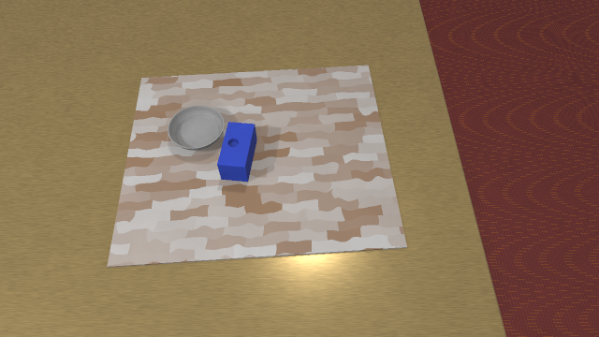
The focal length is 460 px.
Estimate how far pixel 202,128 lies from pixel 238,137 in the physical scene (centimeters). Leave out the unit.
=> 7.8
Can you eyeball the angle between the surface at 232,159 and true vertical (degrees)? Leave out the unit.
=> 90
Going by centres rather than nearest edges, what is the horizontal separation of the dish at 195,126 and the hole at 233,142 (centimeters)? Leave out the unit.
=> 7.2
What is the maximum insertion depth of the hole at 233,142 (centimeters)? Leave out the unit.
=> 0.5
